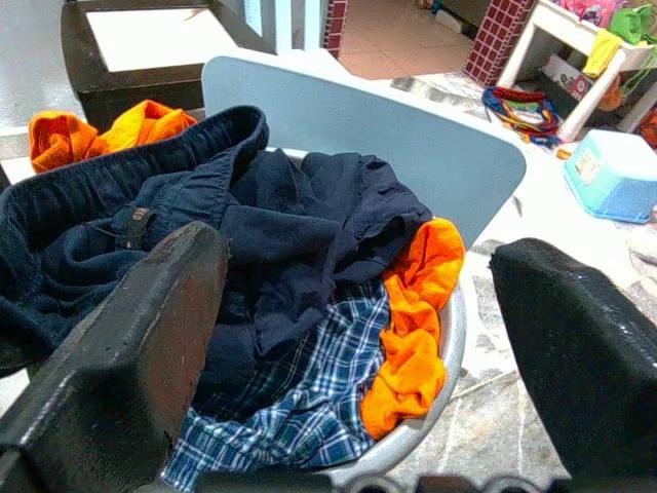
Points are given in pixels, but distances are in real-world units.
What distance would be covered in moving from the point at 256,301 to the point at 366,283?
106 millimetres

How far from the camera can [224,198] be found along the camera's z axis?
0.287 metres

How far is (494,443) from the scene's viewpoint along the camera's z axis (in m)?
0.866

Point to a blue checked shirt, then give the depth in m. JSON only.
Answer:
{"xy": [309, 394], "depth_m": 0.264}

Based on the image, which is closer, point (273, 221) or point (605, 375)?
point (605, 375)

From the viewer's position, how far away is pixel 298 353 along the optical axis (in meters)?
0.323

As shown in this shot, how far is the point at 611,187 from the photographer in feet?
4.347

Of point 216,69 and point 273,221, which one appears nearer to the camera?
point 273,221

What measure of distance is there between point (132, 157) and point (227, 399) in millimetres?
190

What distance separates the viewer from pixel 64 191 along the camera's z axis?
10.90 inches

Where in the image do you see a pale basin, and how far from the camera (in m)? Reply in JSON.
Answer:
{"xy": [443, 354], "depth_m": 0.307}

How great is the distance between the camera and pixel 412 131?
45.2 cm

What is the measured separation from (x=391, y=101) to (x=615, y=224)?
1.315m

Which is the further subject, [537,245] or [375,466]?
[375,466]

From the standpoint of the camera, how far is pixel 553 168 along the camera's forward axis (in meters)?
1.552

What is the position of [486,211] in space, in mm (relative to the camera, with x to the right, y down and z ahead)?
(182, -38, 476)

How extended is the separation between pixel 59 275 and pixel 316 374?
19.2 centimetres

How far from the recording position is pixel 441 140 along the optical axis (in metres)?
0.447

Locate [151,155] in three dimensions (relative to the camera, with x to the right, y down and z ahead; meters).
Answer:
(-0.137, -0.068, 0.316)
